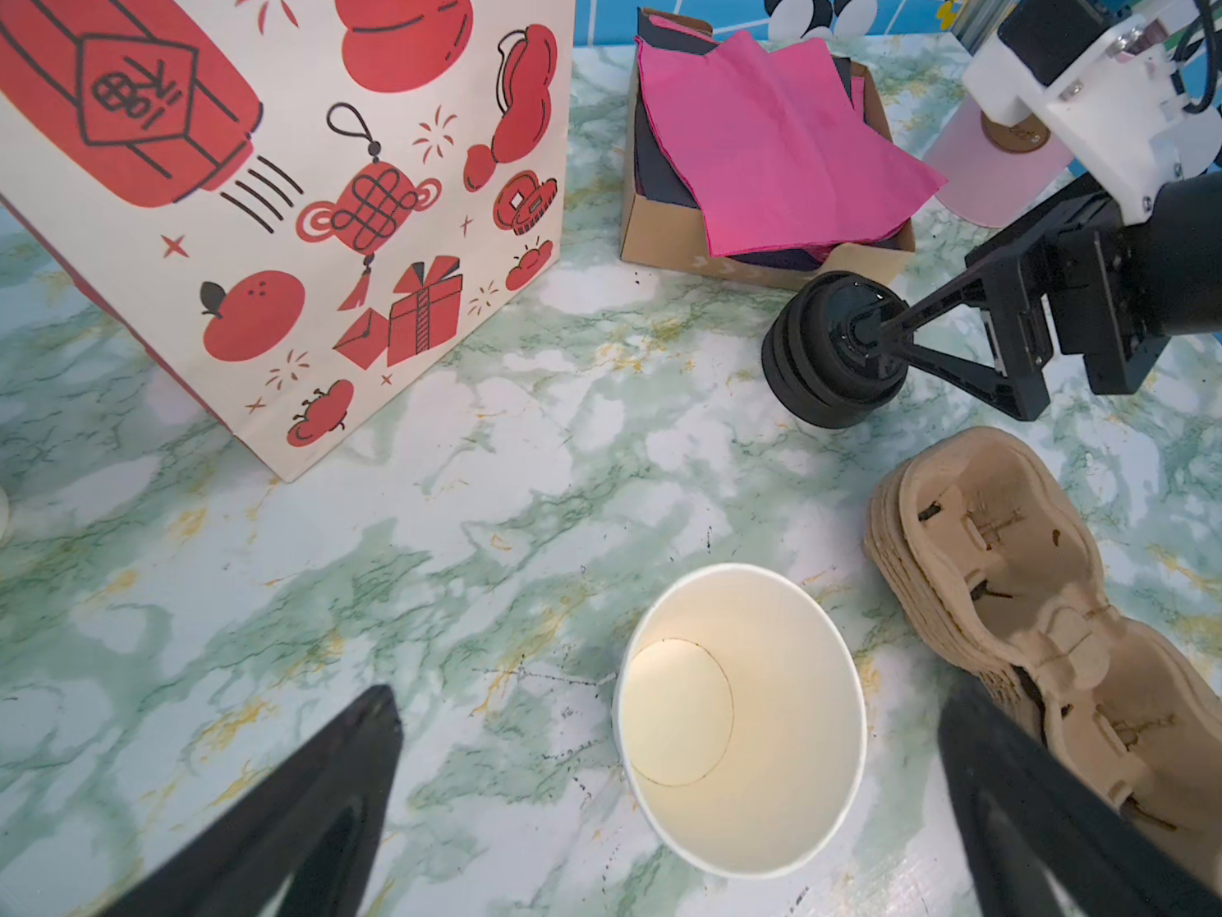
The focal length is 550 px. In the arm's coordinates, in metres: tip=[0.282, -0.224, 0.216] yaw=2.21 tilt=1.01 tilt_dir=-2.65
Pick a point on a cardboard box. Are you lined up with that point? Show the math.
Cardboard box: pixel (662, 234)
Where the gripper would land if it went straight down: (564, 733)
Error right in the picture ~ 0.038 m
Error up in the picture ~ 0.274 m
Picture right, in the arm's axes = (cos(yaw), sin(yaw)) = (cos(2.21), sin(2.21)) = (-0.597, 0.803)
Picture up, in the arm's axes = (-sin(yaw), cos(yaw)) = (-0.803, -0.597)
Move = error right * picture right + error up * picture up = 0.038 * (-0.597, 0.803) + 0.274 * (-0.803, -0.597) = (-0.243, -0.133) m
Goal = tip + move = (0.282, -0.224) + (-0.243, -0.133) = (0.039, -0.357) m
Distance to move = sqrt((-0.243)**2 + (-0.133)**2) = 0.277 m
Lined up (within 0.02 m)? 0.277 >= 0.02, so no
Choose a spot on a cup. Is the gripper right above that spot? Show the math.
Cup: pixel (739, 689)
Where the gripper would land if it went straight down: (564, 733)
Error right in the picture ~ 0.085 m
Error up in the picture ~ 0.018 m
Picture right, in the arm's axes = (cos(yaw), sin(yaw)) = (cos(2.21), sin(2.21)) = (-0.597, 0.803)
Picture up, in the arm's axes = (-sin(yaw), cos(yaw)) = (-0.803, -0.597)
Move = error right * picture right + error up * picture up = 0.085 * (-0.597, 0.803) + 0.018 * (-0.803, -0.597) = (-0.065, 0.058) m
Goal = tip + move = (0.282, -0.224) + (-0.065, 0.058) = (0.217, -0.166) m
Distance to move = sqrt((-0.065)**2 + 0.058**2) = 0.087 m
Lined up (within 0.02 m)? 0.087 >= 0.02, so no
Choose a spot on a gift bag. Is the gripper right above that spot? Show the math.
Gift bag: pixel (268, 128)
Where the gripper would land if it went straight down: (564, 733)
Error right in the picture ~ -0.119 m
Error up in the picture ~ 0.151 m
Picture right, in the arm's axes = (cos(yaw), sin(yaw)) = (cos(2.21), sin(2.21)) = (-0.597, 0.803)
Picture up, in the arm's axes = (-sin(yaw), cos(yaw)) = (-0.803, -0.597)
Move = error right * picture right + error up * picture up = -0.119 * (-0.597, 0.803) + 0.151 * (-0.803, -0.597) = (-0.050, -0.186) m
Goal = tip + move = (0.282, -0.224) + (-0.050, -0.186) = (0.232, -0.410) m
Distance to move = sqrt((-0.050)**2 + (-0.186)**2) = 0.193 m
Lined up (within 0.02 m)? 0.193 >= 0.02, so no
